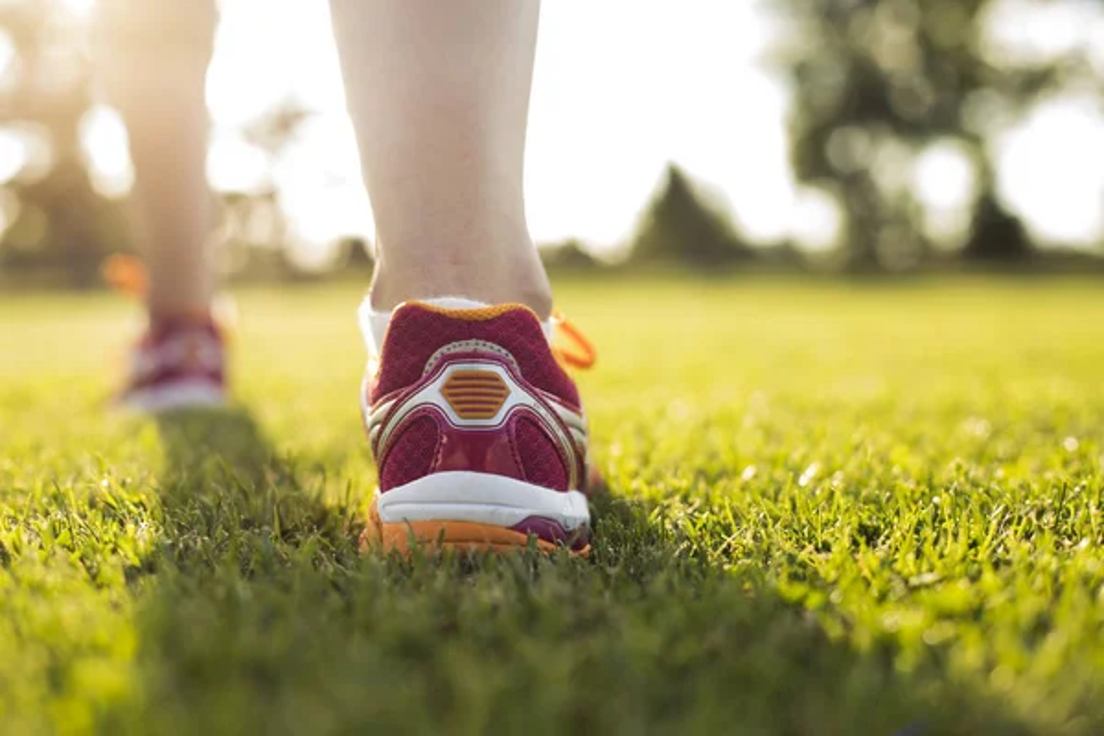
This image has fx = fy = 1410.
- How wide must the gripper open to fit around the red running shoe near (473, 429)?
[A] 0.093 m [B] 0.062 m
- [A]
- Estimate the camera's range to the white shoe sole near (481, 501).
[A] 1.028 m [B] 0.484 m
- [B]
